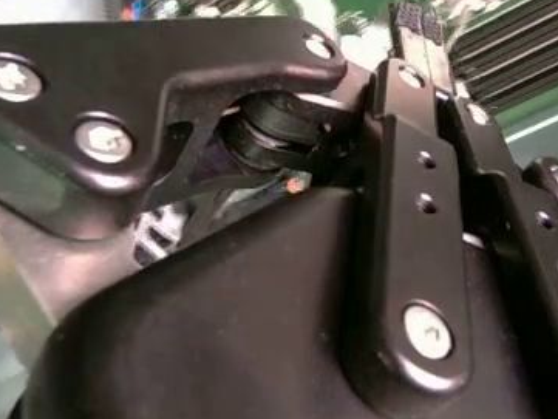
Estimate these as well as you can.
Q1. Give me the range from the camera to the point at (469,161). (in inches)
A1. 4.4 in

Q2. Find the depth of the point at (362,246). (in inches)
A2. 3.2 in

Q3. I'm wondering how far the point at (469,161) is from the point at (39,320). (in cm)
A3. 7.7 cm

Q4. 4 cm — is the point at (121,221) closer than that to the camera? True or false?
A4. false

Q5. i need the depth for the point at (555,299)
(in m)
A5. 0.081 m

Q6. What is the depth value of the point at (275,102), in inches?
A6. 4.4 in

